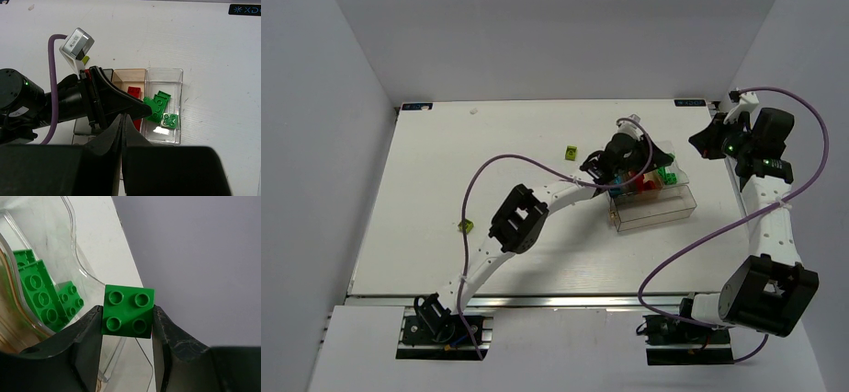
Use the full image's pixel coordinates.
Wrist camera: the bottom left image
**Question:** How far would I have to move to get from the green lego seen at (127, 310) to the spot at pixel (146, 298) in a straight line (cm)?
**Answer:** 1.4

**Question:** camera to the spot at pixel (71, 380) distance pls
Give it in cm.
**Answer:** 7.5

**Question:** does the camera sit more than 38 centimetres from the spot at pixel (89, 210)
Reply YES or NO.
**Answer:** NO

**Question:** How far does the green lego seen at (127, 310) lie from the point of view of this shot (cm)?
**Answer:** 13.5

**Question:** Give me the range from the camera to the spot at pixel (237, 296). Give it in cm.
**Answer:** 40.2

